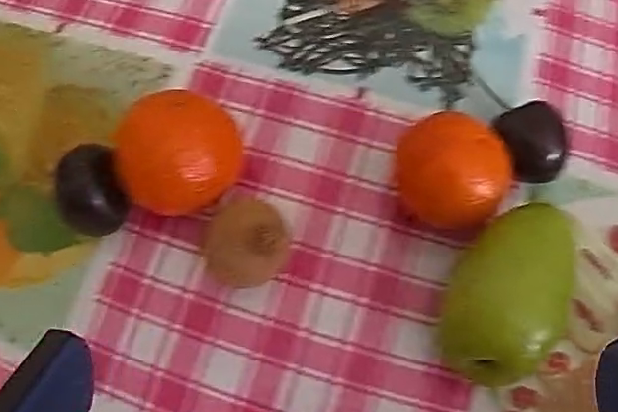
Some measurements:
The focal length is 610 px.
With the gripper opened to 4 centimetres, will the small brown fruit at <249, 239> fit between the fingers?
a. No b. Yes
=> b
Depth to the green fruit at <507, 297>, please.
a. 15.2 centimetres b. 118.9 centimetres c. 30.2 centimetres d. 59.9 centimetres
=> a
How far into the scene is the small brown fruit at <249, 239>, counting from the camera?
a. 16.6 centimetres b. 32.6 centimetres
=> a
